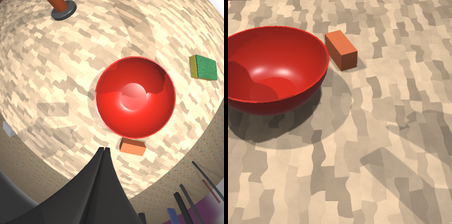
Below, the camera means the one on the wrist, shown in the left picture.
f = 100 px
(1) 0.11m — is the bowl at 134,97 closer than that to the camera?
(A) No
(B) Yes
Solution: A
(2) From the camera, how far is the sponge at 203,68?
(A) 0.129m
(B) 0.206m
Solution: B
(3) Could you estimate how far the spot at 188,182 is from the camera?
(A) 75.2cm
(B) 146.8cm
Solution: B
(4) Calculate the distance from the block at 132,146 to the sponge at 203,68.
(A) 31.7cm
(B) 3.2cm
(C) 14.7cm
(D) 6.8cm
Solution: A
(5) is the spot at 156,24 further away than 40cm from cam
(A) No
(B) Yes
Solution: A
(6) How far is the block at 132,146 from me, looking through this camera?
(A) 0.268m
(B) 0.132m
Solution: A
